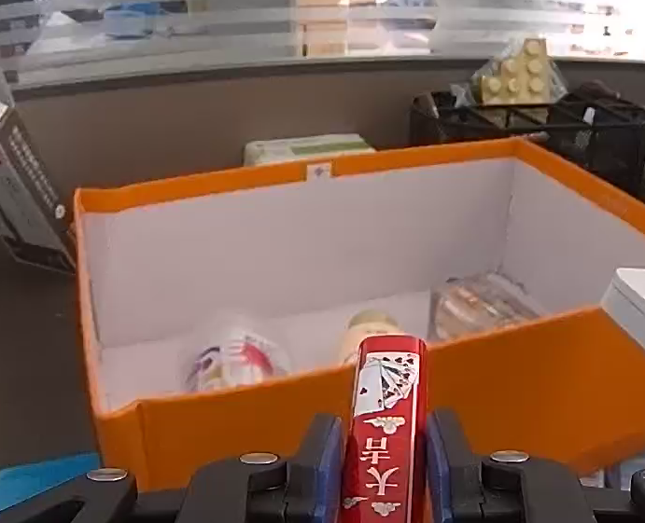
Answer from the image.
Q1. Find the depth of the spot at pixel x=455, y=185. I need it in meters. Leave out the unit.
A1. 0.451

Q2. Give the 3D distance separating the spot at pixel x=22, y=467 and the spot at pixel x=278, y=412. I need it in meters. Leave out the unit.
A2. 0.179

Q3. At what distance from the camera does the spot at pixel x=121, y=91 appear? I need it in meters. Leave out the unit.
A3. 0.507

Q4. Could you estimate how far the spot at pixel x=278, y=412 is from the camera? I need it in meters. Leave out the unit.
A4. 0.227

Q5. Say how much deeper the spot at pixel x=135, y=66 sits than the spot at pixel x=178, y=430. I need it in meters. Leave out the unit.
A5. 0.292

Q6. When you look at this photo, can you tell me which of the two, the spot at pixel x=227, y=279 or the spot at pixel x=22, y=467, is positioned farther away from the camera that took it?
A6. spot at pixel x=227, y=279

